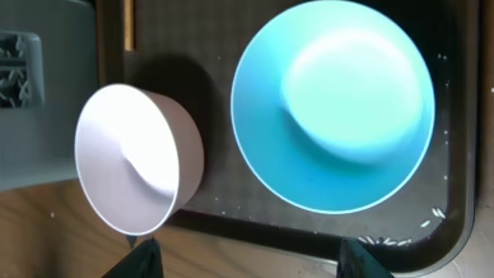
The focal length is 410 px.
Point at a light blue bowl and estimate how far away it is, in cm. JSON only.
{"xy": [334, 95], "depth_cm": 26.8}
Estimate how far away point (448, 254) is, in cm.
23.7
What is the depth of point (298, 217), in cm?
29.8
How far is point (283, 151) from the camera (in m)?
0.277
